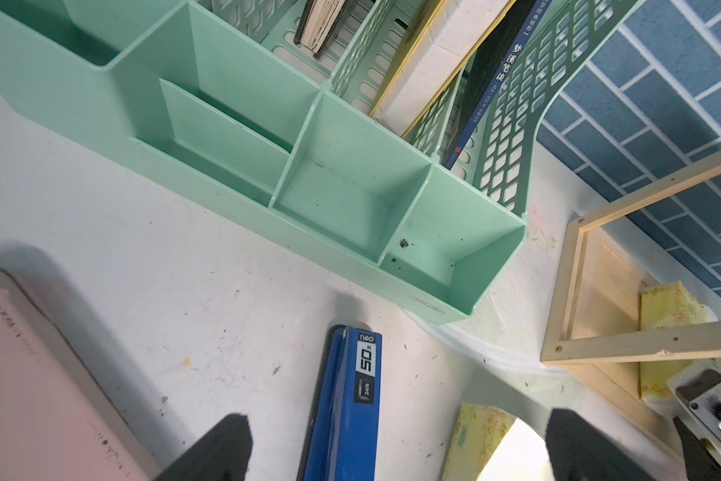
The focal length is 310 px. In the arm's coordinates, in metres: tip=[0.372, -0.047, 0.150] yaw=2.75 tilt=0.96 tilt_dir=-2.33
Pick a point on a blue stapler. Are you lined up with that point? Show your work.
Blue stapler: at (348, 413)
Where the gripper would land if lowered straight down: (303, 397)
Error right in the image ≈ 0.018 m
Error up in the image ≈ -0.007 m
Image right, in the arm's axes = (cos(yaw), sin(yaw)) = (cos(2.75), sin(2.75)) = (-0.924, 0.382)
Image up, in the arm's axes = (-sin(yaw), cos(yaw)) = (-0.382, -0.924)
Move = error right × image right + error up × image up = 0.018 × (-0.924, 0.382) + (-0.007) × (-0.382, -0.924) = (-0.014, 0.013) m
Goal = tip + move = (0.372, -0.047) + (-0.014, 0.013) = (0.358, -0.034) m
Length of the move = √((-0.014)² + 0.013²) = 0.019 m
Lined up (within 0.02 m)? 0.019 < 0.02, so yes
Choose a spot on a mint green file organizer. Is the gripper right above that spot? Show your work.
Mint green file organizer: at (348, 209)
Where the gripper would land if lowered straight down: (303, 397)
Error right in the image ≈ 0.014 m
Error up in the image ≈ 0.120 m
Image right, in the arm's axes = (cos(yaw), sin(yaw)) = (cos(2.75), sin(2.75)) = (-0.924, 0.382)
Image up, in the arm's axes = (-sin(yaw), cos(yaw)) = (-0.382, -0.924)
Move = error right × image right + error up × image up = 0.014 × (-0.924, 0.382) + 0.120 × (-0.382, -0.924) = (-0.059, -0.106) m
Goal = tip + move = (0.372, -0.047) + (-0.059, -0.106) = (0.313, -0.153) m
Length of the move = √((-0.059)² + (-0.106)²) = 0.121 m
Lined up (within 0.02 m)? 0.121 ≥ 0.02, so no
